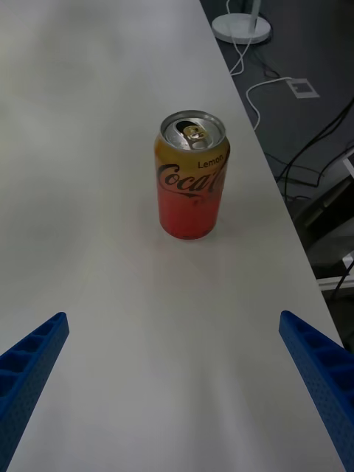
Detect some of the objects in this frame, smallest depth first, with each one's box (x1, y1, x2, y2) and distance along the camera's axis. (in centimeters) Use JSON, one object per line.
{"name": "red yellow soda can", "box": [155, 111, 230, 239], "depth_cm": 22.9}
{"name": "black cable", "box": [281, 193, 311, 201], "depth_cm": 135.6}
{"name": "black cable", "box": [274, 176, 318, 188], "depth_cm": 142.1}
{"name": "black cable", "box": [251, 13, 282, 79], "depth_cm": 192.2}
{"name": "white cable", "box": [226, 0, 252, 75], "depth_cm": 204.9}
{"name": "white round lamp base", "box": [212, 13, 271, 44], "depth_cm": 218.8}
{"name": "black cable", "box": [240, 0, 247, 13], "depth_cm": 234.3}

